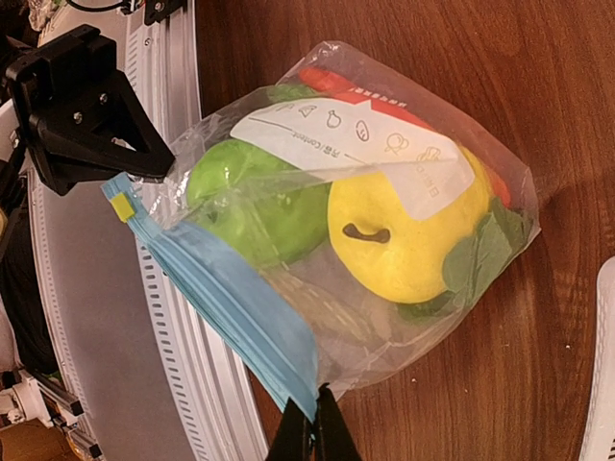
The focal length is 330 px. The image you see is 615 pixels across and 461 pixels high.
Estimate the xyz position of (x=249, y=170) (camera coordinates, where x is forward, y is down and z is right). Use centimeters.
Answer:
(14.3, -2.6, -2.8)

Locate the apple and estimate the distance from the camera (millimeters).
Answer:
[250, 206], 139 millimeters

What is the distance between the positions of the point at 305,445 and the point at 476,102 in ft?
0.71

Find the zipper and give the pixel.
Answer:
(231, 307)

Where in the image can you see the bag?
(500, 182)

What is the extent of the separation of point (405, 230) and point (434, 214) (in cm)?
1.5

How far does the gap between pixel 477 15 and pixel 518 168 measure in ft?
0.38

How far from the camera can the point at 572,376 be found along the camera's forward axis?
169mm

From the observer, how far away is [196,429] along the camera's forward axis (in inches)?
12.98

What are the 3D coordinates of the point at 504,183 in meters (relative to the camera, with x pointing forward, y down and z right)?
(0.182, -0.029, 0.122)

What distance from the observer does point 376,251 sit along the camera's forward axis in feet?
0.43

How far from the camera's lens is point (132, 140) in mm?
173

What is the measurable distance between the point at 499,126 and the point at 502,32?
0.07 meters

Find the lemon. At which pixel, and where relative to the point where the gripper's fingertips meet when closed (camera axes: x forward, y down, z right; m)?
[404, 235], offset (0.036, -0.052, 0.035)

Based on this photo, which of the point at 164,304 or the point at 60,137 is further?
the point at 164,304

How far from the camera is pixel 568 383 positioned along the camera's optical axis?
0.558 feet

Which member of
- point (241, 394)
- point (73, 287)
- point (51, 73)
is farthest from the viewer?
point (73, 287)

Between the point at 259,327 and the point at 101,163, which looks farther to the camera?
the point at 101,163

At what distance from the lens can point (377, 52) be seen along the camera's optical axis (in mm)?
216

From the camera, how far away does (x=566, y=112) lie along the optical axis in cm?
16.3

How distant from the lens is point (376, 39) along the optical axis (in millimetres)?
215
